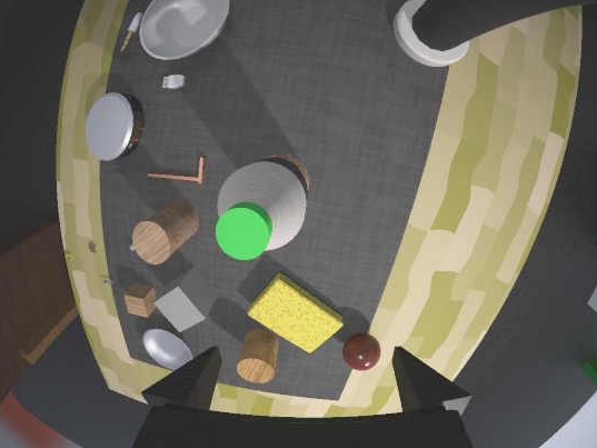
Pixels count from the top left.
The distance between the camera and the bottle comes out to 160 mm.
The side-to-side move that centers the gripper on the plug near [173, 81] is 157 mm to the left.
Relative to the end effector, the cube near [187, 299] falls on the left.
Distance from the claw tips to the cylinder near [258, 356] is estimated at 214 mm.
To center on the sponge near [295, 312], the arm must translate left.
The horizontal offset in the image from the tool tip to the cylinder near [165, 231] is 144 mm to the left.
